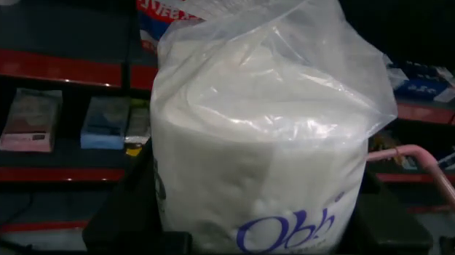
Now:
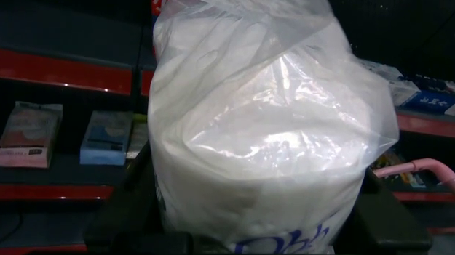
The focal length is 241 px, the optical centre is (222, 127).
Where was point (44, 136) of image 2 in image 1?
[46, 123]
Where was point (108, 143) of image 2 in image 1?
[107, 128]
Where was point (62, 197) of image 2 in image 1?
[69, 179]
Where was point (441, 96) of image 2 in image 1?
[430, 83]
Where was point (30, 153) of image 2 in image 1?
[33, 139]
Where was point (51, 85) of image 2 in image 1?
[45, 80]
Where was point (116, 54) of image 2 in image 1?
[106, 49]
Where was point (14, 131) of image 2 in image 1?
[17, 118]
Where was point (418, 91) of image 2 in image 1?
[406, 80]
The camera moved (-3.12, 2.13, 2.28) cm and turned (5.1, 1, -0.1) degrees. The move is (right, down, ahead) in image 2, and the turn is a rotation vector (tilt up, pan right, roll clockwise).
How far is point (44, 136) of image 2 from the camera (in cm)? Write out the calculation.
In image 1: (46, 123)
Lens distortion: small
Without the rotation = (46, 123) rotated by (-5.1, -1, 0.1) degrees = (39, 144)
Parallax in y = 144 - 136 = 8 px, too small to triangulate
Depth by eye ≈ 65.7 cm
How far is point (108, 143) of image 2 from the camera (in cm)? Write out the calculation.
In image 1: (107, 128)
Lens distortion: small
Without the rotation = (107, 128) rotated by (-5.1, -1, 0.1) degrees = (101, 149)
Parallax in x = 101 - 108 = -7 px, too small to triangulate
Depth by eye ≈ 69.2 cm
